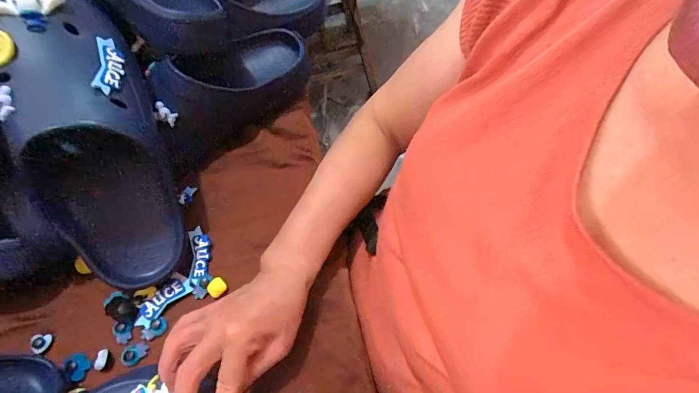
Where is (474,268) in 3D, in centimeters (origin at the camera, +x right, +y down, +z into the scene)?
(7.8, 4.5, 23.0)

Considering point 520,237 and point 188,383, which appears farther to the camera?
point 188,383

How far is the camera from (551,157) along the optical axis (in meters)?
0.204

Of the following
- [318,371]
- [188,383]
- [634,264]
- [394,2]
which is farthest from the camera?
[394,2]

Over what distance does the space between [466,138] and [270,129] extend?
0.285 metres

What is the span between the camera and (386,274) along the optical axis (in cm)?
33.2

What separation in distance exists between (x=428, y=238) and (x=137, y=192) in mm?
321

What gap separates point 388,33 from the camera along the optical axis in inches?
59.05

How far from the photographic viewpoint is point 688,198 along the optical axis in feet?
0.516

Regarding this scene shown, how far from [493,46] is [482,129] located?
2.12 inches

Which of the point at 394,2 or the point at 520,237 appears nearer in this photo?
the point at 520,237

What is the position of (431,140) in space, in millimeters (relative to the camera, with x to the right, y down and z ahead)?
(60, -42, 275)

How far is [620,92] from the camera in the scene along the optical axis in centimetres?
17.9

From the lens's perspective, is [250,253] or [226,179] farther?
[226,179]

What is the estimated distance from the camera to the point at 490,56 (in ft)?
0.788

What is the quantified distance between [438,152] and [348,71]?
41.04 inches

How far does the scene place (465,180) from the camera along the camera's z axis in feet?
0.797

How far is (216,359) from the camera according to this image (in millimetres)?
292

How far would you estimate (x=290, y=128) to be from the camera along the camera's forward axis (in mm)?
470

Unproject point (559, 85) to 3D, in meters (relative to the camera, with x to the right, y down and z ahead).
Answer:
(0.112, -0.059, 0.200)

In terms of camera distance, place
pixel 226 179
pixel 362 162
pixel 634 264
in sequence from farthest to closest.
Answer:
pixel 226 179 > pixel 362 162 > pixel 634 264

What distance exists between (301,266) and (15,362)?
272 mm

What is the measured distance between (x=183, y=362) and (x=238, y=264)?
0.123 meters
